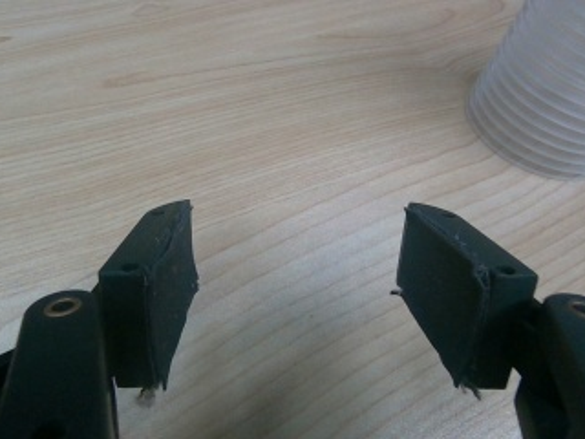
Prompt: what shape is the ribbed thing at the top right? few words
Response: round, roughly cylindrical

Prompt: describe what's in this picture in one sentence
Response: Two dark gripper fingers are open above a light wood-grain surface, with a translucent ribbed cup-like object partly in view at the top right.

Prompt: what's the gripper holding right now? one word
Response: Nothing

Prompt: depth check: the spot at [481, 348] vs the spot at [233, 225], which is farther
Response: spot at [233, 225]

